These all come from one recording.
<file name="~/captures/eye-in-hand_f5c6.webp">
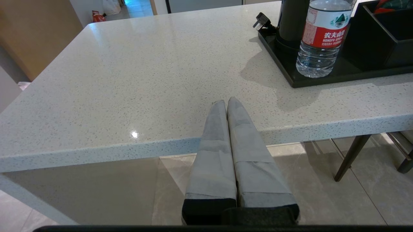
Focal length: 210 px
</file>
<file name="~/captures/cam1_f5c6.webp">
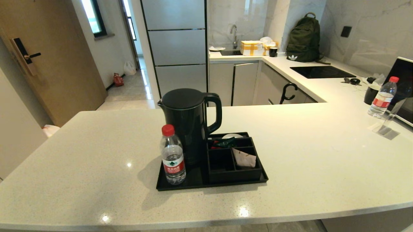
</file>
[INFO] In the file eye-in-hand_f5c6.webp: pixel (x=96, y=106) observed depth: 40.6 centimeters.
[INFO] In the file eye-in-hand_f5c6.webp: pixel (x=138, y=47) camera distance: 58.1 centimeters.
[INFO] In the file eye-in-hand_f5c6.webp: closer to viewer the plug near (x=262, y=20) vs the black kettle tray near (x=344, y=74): The black kettle tray.
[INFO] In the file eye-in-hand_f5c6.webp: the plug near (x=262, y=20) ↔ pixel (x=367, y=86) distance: 27.9 centimeters.
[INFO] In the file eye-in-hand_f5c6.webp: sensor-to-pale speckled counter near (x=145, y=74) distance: 47.4 centimeters.
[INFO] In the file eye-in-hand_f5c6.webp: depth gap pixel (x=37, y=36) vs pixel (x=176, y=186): 77.8 centimeters.
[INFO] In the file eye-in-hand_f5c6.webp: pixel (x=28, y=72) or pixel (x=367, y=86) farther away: Pixel (x=28, y=72).
